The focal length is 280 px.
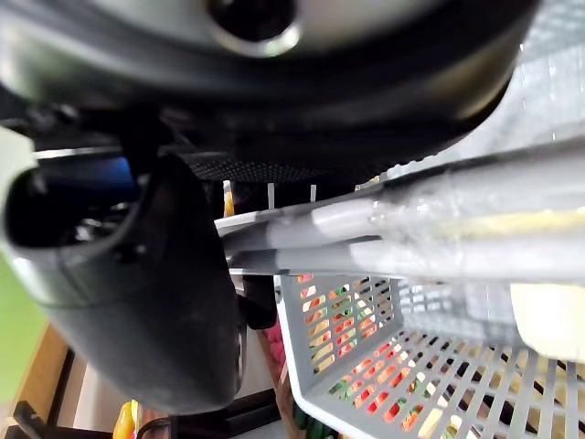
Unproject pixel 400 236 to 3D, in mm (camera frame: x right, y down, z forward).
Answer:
(21, 3, 57)

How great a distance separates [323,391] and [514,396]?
0.147 metres

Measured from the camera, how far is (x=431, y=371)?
0.253 meters

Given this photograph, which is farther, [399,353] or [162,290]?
[399,353]

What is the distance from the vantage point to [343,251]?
68mm

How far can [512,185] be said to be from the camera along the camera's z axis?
4.5cm

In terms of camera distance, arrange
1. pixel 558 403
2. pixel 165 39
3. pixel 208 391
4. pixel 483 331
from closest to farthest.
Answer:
pixel 165 39
pixel 208 391
pixel 558 403
pixel 483 331

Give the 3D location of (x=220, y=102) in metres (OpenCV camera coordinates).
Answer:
(-0.012, -0.019, 0.044)

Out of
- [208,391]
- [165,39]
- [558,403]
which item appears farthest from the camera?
[558,403]

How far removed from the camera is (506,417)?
199 millimetres

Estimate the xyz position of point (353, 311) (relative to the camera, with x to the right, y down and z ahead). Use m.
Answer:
(0.057, 0.089, 0.281)

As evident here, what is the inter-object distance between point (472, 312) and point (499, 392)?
8.4 centimetres

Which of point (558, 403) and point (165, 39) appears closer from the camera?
point (165, 39)

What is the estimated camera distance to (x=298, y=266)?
0.258ft

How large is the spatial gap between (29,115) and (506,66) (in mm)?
82

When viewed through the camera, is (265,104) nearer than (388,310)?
Yes

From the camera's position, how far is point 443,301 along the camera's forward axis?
298 mm

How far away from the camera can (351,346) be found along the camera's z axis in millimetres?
280

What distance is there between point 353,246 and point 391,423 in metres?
0.212

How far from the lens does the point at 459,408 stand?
0.694ft

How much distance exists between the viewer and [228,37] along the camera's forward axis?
38 millimetres

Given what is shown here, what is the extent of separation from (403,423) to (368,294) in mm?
117

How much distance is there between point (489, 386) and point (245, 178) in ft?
0.890
